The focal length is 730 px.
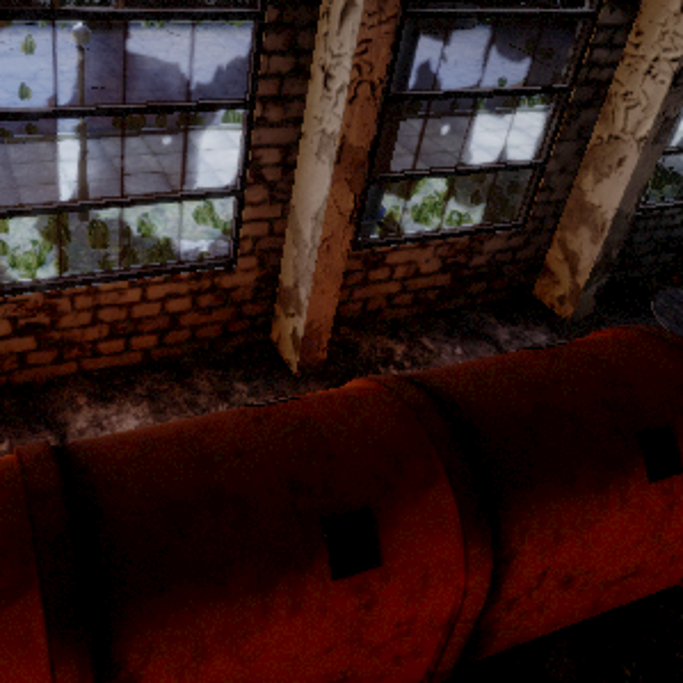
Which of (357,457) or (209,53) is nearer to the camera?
(357,457)

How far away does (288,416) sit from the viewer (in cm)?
592

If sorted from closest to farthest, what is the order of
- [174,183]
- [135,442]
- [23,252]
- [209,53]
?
1. [135,442]
2. [23,252]
3. [174,183]
4. [209,53]

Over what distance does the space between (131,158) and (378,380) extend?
402 inches

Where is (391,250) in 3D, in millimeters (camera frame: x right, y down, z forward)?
(627, -1258, 9957)

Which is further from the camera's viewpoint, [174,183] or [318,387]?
[174,183]

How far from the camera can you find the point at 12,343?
26.2 ft

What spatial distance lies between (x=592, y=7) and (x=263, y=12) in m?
4.44

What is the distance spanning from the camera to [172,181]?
14136 mm

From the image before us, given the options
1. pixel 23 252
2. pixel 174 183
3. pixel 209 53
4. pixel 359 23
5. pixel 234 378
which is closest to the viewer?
pixel 359 23

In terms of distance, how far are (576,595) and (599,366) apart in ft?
6.55

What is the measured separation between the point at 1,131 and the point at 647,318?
1274 centimetres

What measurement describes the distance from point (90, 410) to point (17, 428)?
2.74ft

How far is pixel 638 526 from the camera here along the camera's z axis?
6.85 meters

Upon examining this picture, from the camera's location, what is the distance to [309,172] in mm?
8103

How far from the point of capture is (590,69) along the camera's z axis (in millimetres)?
9635

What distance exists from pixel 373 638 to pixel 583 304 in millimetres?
7027

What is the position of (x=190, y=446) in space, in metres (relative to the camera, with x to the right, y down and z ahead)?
(-1.14, 0.76, 5.43)

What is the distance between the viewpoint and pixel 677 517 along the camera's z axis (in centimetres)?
709

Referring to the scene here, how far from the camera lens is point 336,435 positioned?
581cm

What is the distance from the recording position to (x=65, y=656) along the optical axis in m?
4.46

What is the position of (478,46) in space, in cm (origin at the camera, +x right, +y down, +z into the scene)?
(480, -1056, 2599)

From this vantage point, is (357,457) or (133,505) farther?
(357,457)
